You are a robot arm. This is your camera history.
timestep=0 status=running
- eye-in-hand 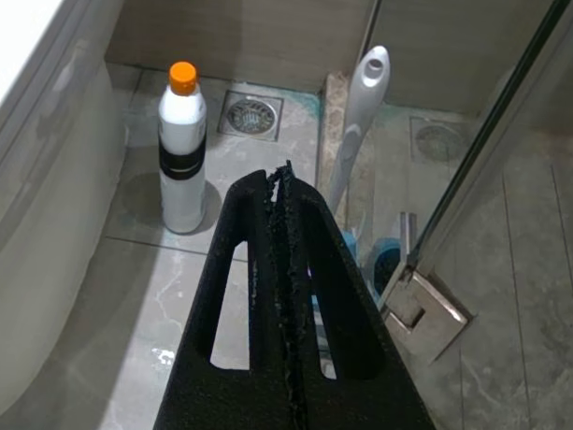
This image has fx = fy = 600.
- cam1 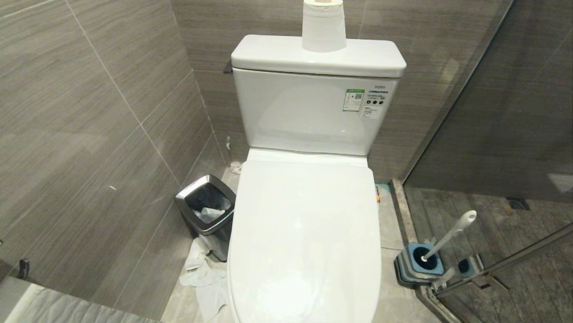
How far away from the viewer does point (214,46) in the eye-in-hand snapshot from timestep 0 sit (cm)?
101.9 cm.
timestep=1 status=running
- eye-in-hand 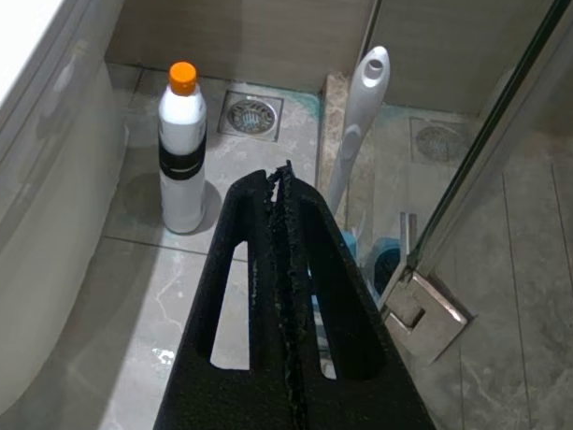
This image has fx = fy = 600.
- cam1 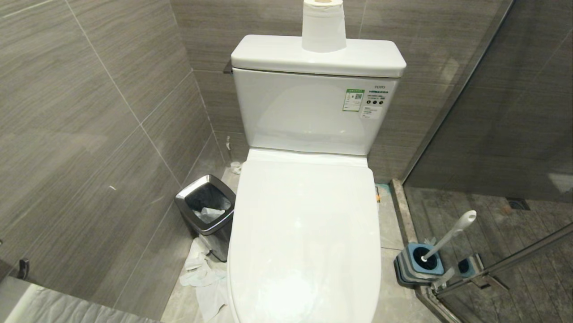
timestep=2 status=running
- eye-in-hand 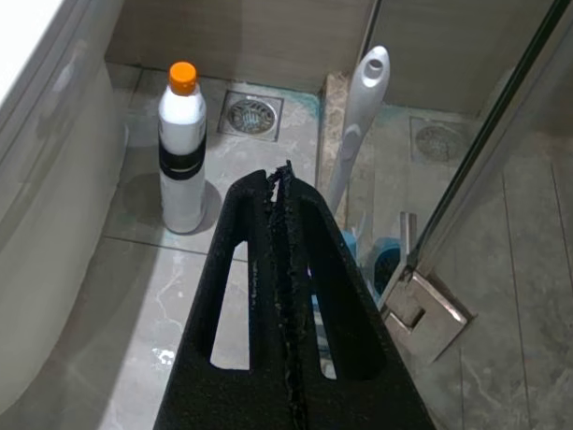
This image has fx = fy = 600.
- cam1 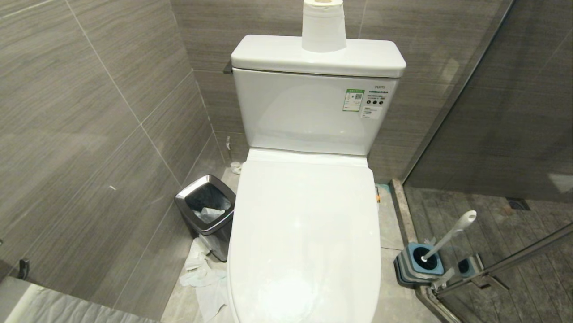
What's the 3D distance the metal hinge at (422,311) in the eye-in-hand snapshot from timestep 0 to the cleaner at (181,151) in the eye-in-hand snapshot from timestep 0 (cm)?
36.0 cm.
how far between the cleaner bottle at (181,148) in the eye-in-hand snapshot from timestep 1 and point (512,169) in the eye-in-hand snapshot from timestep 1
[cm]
43.2 cm.
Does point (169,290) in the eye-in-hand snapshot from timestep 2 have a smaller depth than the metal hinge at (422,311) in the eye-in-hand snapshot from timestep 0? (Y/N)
N.
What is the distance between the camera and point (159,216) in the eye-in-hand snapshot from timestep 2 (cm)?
88.6 cm.
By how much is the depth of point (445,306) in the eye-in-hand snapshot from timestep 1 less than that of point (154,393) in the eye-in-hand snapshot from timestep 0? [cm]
24.7 cm.
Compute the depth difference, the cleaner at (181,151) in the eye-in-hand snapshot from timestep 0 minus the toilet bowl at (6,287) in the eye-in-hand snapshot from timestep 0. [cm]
10.7 cm.
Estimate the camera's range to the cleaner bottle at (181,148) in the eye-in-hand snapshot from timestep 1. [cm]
73.2 cm.
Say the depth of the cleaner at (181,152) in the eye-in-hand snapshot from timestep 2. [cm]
73.4 cm.
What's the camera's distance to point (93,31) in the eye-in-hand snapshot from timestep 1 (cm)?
54.1 cm.
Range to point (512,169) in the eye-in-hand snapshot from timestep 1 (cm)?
39.8 cm.
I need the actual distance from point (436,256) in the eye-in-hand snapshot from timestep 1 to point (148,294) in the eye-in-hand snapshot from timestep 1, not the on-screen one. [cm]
46.0 cm.
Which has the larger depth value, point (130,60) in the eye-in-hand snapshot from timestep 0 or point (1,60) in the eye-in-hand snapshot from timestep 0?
Point (130,60) in the eye-in-hand snapshot from timestep 0.
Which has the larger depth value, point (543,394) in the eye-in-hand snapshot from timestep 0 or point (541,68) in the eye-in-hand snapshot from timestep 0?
Point (543,394) in the eye-in-hand snapshot from timestep 0.
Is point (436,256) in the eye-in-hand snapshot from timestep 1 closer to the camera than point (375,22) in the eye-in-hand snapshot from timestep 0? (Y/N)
Y.
